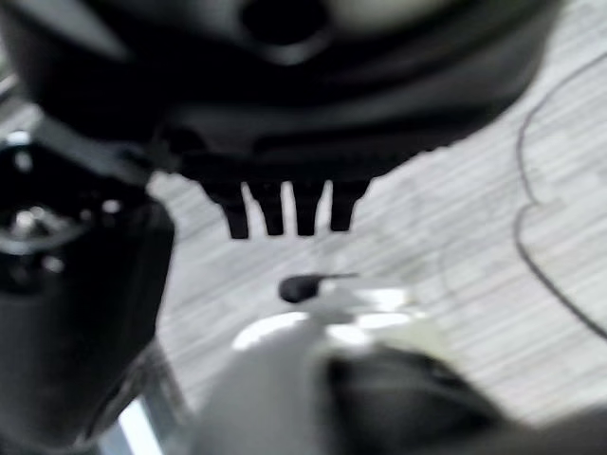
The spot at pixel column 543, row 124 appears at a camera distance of 55.3 cm.
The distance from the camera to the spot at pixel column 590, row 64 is 53.4 cm.
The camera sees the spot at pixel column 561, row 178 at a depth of 54.2 cm.
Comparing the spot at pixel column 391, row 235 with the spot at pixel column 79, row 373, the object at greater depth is the spot at pixel column 391, row 235.
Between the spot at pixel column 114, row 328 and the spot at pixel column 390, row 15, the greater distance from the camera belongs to the spot at pixel column 114, row 328.
